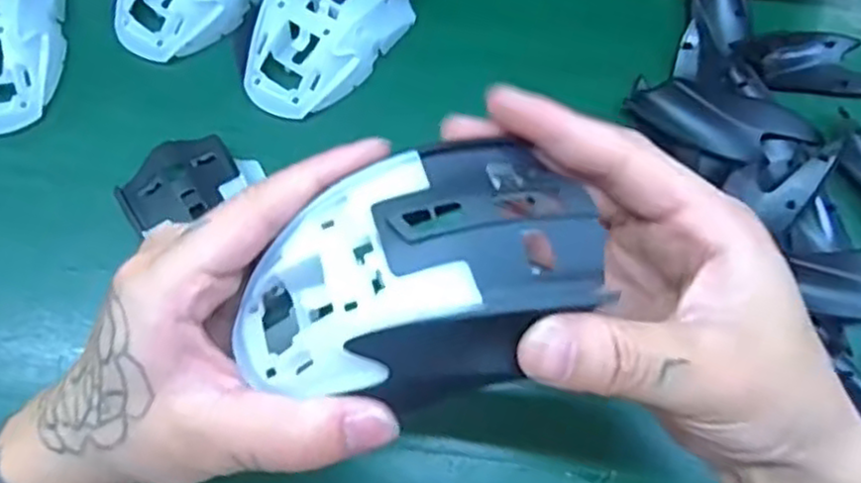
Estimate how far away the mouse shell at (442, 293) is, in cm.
21.3
